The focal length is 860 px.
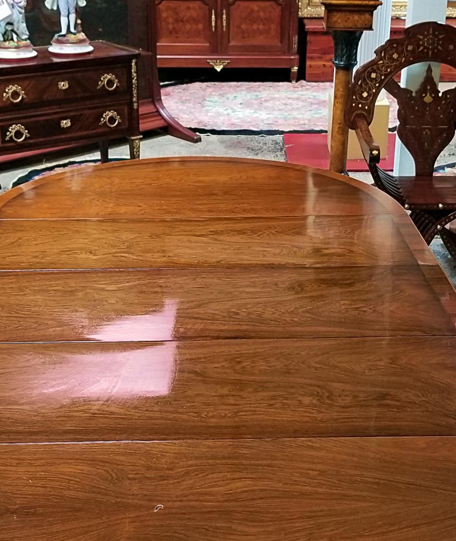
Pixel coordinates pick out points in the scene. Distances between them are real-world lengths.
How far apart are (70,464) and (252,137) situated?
15.2 feet

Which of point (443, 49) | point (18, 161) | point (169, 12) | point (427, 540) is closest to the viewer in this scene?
point (427, 540)

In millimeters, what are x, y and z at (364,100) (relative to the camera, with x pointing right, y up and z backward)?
(553, 688, -3426)

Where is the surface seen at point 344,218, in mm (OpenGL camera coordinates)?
(317, 143, -2321)

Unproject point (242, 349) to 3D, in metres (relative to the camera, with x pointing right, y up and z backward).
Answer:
(0.03, -0.15, -1.67)

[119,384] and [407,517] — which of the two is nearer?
[407,517]

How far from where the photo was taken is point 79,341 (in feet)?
5.58

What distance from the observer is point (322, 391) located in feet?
5.07

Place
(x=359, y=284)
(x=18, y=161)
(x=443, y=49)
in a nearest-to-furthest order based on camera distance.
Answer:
1. (x=359, y=284)
2. (x=443, y=49)
3. (x=18, y=161)

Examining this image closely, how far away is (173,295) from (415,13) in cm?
280

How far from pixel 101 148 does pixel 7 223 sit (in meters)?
2.48

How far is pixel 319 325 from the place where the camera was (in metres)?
1.76

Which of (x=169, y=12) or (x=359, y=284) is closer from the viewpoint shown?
(x=359, y=284)

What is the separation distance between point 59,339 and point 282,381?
0.46 m

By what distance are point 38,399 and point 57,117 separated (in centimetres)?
286

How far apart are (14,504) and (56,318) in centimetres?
57

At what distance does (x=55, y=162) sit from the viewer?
5.48m

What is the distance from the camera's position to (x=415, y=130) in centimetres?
356

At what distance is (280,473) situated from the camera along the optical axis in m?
1.34

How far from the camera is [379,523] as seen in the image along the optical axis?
125cm

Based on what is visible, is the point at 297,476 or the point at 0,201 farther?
the point at 0,201

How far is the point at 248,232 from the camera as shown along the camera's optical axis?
2221mm

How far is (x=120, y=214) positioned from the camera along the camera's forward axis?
2.34 m
